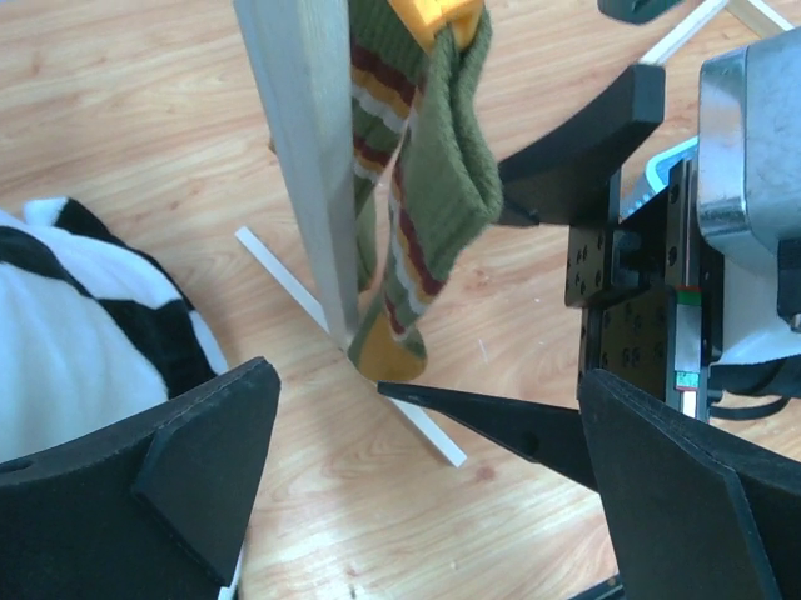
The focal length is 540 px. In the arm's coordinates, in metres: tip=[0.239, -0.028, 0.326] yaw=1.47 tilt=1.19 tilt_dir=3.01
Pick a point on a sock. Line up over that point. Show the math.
Sock: pixel (441, 188)
Spot straight below the gripper: (393, 443)
Error right in the image ≈ 0.000 m
Error up in the image ≈ 0.036 m
Image right, in the arm's axes = (cos(yaw), sin(yaw)) = (cos(1.47), sin(1.47)) = (0.101, 0.995)
Image up, in the arm's axes = (-sin(yaw), cos(yaw)) = (-0.995, 0.101)
Move = error right · image right + error up · image up = 0.000 · (0.101, 0.995) + 0.036 · (-0.995, 0.101) = (-0.036, 0.004) m
New position = tip + move = (0.239, -0.028) + (-0.036, 0.004) = (0.203, -0.024) m
Distance to move = √((-0.036)² + 0.004²) = 0.036 m
Lined up to begin with (within 0.02 m)? 0.036 ≥ 0.02, so no
